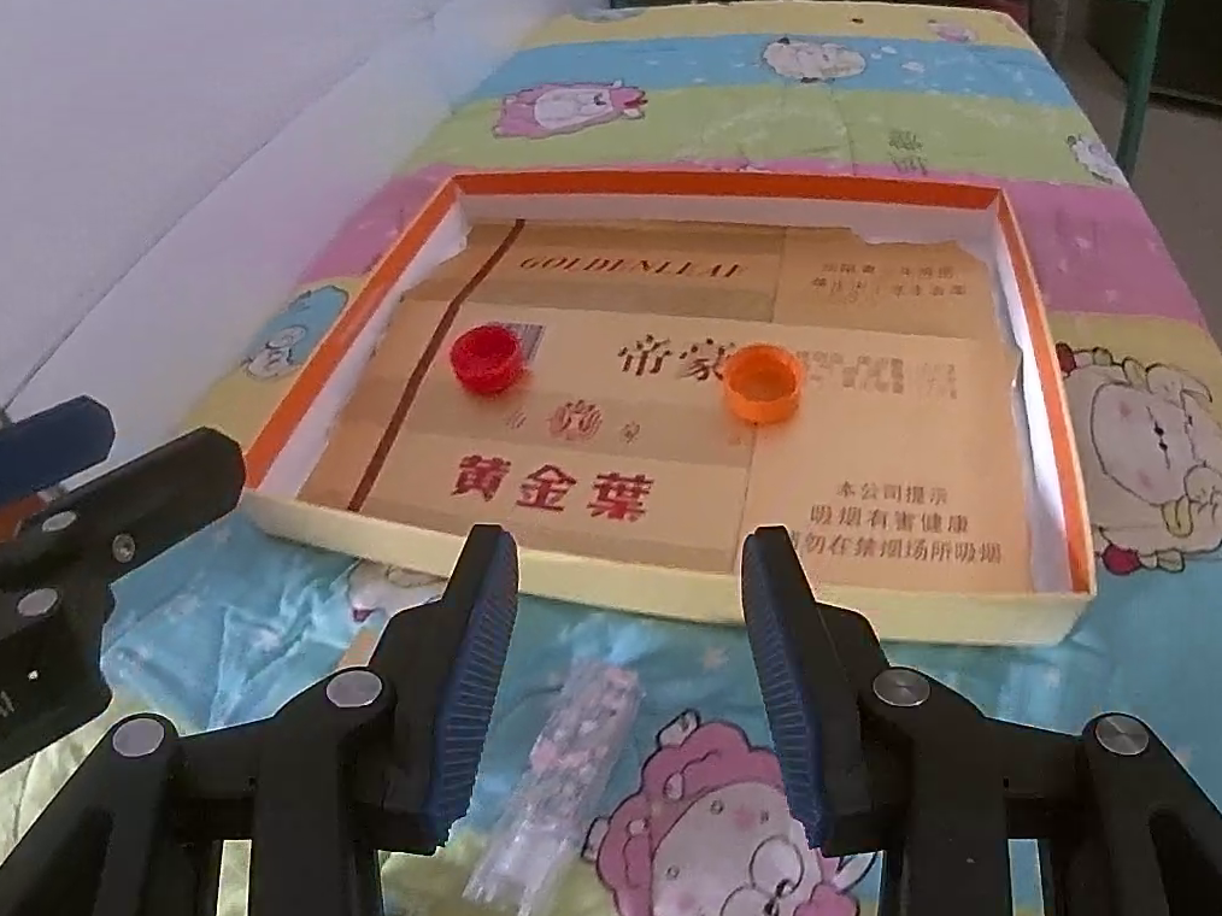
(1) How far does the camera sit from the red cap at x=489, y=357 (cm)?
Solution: 32.0
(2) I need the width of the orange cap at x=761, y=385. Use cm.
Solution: 3.2
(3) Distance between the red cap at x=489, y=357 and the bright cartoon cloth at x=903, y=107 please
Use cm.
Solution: 35.2
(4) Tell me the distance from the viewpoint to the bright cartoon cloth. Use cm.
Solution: 48.8
